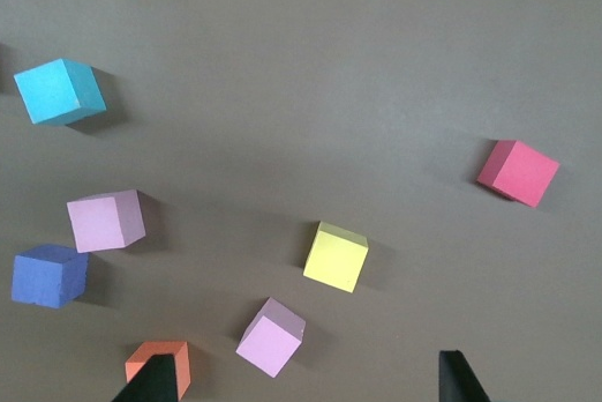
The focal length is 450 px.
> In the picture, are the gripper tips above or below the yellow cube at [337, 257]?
below
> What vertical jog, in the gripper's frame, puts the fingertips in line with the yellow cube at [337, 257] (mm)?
56 down
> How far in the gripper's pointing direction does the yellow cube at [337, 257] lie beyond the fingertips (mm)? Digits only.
363
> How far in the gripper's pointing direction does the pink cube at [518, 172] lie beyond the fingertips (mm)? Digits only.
355
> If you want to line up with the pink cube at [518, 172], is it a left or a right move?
right
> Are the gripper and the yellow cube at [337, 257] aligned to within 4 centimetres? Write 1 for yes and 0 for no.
0
